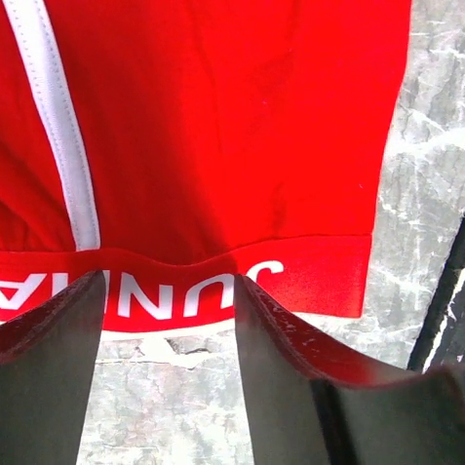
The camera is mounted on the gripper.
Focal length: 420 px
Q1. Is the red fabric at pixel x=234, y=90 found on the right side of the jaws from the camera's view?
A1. Yes.

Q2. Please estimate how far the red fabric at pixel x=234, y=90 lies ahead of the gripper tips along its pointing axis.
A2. About 4.2 centimeters.

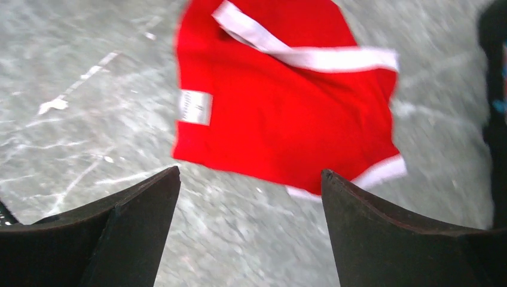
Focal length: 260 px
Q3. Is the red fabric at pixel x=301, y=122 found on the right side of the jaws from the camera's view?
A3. Yes.

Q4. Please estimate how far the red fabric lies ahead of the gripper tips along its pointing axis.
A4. About 10.6 centimeters.

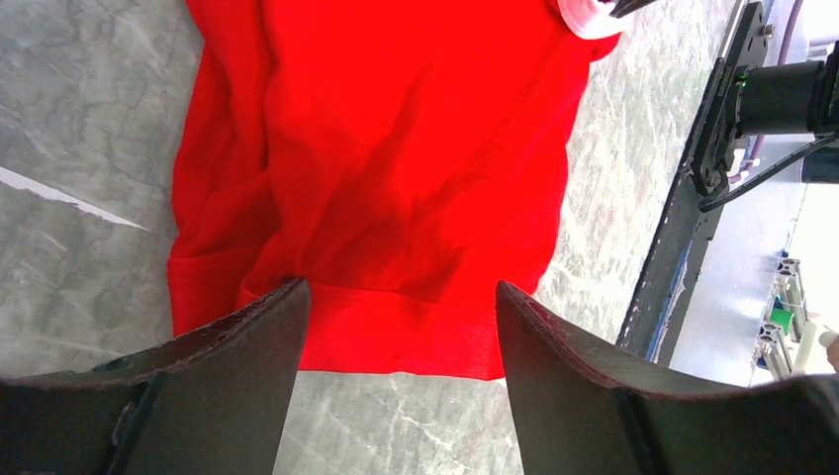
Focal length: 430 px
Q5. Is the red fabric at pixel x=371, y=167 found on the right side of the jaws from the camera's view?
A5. No.

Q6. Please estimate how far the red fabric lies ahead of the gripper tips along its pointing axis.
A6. About 3.6 centimeters.

